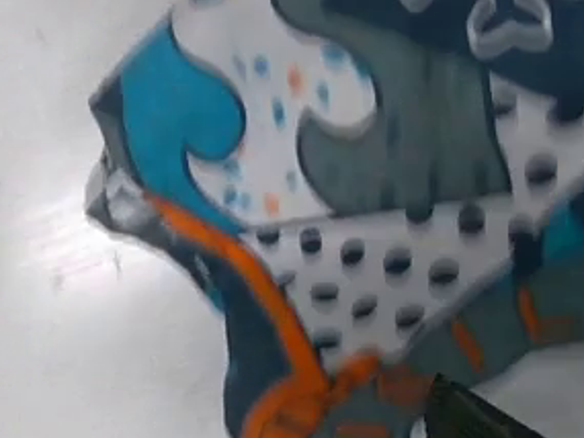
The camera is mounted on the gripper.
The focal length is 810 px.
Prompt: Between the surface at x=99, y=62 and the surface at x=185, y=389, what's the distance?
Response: 141mm

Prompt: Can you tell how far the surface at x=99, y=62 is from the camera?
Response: 335mm

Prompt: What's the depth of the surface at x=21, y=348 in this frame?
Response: 345mm

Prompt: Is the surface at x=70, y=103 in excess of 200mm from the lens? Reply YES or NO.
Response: YES

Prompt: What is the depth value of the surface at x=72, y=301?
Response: 341mm

